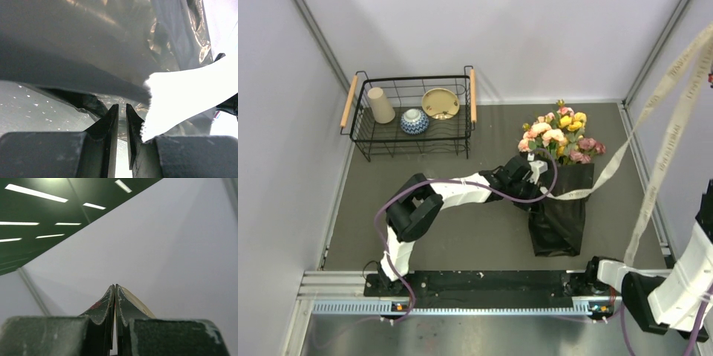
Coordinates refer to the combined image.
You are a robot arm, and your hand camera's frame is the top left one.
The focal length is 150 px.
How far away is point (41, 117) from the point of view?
0.155 meters

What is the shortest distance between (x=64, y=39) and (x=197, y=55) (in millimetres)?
259

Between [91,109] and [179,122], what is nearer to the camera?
[91,109]

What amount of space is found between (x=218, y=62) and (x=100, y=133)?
36.1 cm

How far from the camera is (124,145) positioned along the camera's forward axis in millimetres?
230

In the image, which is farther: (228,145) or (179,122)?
(179,122)

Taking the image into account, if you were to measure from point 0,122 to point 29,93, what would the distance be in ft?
0.121

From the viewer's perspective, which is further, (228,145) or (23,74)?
(23,74)

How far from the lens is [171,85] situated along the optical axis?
0.842ft

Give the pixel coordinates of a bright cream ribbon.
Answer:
(182,96)

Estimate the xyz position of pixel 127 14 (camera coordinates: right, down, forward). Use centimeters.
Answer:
(0.9, -9.9, 19.0)

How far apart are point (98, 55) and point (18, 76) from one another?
86 mm

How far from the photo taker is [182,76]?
274 millimetres

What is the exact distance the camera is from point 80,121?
18.2cm

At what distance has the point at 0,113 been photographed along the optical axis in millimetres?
135

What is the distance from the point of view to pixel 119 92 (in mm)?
206

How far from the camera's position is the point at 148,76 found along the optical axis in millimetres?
230

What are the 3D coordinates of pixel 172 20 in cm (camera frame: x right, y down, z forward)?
(8.5, -11.4, 23.8)
